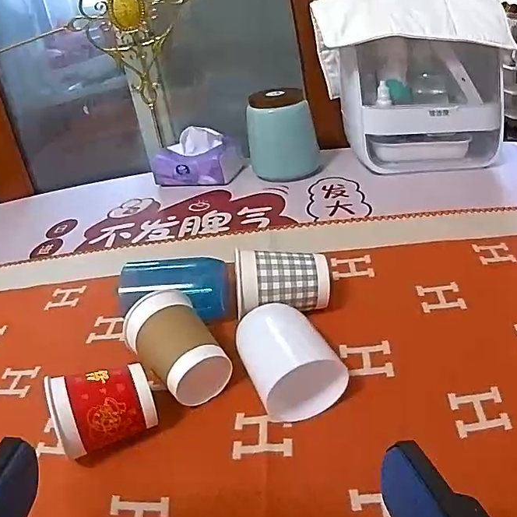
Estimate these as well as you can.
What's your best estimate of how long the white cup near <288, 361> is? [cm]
10.7 cm
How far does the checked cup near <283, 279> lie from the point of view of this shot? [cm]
45.6 cm
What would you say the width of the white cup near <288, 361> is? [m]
0.068 m
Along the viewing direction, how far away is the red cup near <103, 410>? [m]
0.368 m
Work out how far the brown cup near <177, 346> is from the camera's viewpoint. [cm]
40.1 cm
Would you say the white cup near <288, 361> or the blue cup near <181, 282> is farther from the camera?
The blue cup
